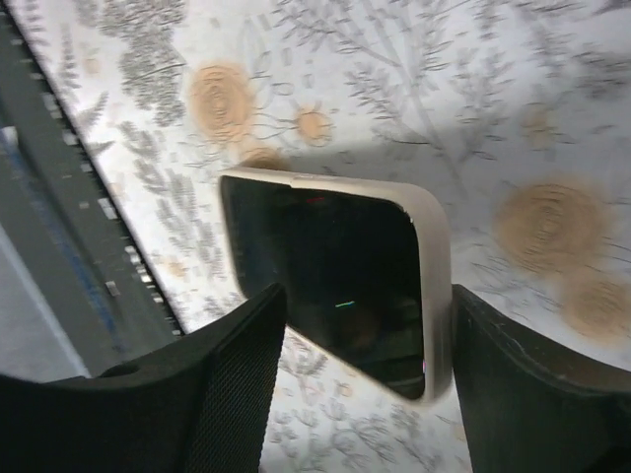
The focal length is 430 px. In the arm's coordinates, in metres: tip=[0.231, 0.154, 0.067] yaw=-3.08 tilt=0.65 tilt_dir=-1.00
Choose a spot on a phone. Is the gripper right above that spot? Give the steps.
Phone: pixel (338, 236)
Spot straight below the gripper: (365, 293)
Gap right in the image ~ -0.012 m
Gap up in the image ~ 0.018 m
Image right, in the arm's axes = (cos(yaw), sin(yaw)) = (cos(-3.08), sin(-3.08)) = (-0.998, -0.062)
Image up, in the arm's axes = (-sin(yaw), cos(yaw)) = (0.062, -0.998)
Move = gap right * image right + gap up * image up = -0.012 * (-0.998, -0.062) + 0.018 * (0.062, -0.998) = (0.013, -0.017) m
Goal = tip + move = (0.231, 0.154) + (0.013, -0.017) = (0.244, 0.137) m
Length of the move = sqrt(0.013**2 + (-0.017)**2) = 0.021 m
Lined up (within 0.02 m)? 0.021 >= 0.02, so no
